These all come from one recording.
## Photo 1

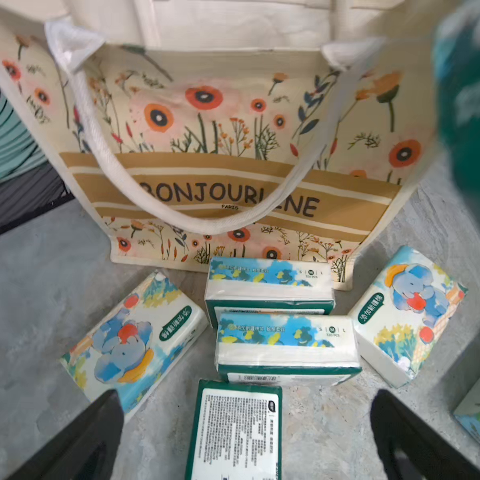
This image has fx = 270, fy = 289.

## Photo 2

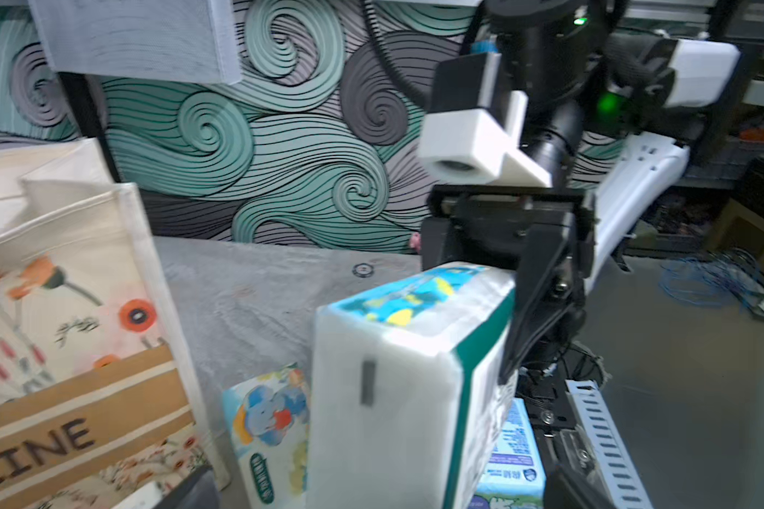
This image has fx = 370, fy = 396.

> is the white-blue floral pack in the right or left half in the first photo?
Left
